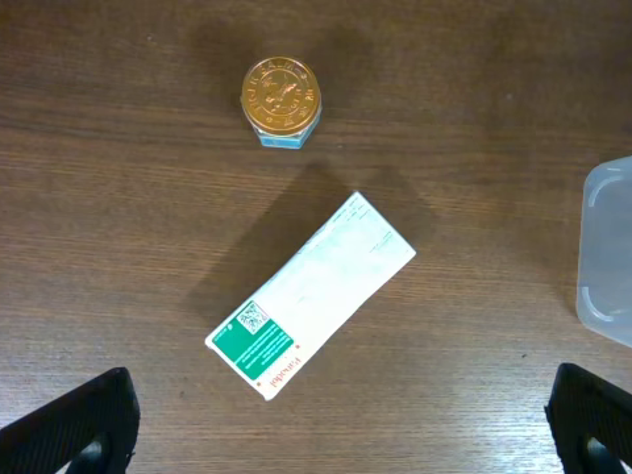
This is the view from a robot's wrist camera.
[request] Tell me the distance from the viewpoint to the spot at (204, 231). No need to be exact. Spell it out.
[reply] twenty-seven centimetres
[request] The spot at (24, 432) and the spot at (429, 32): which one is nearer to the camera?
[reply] the spot at (24, 432)
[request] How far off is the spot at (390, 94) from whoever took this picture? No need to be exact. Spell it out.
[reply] twenty-seven centimetres
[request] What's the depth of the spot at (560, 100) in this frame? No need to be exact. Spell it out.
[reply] twenty-eight centimetres
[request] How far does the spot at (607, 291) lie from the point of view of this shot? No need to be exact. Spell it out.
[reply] twenty-five centimetres
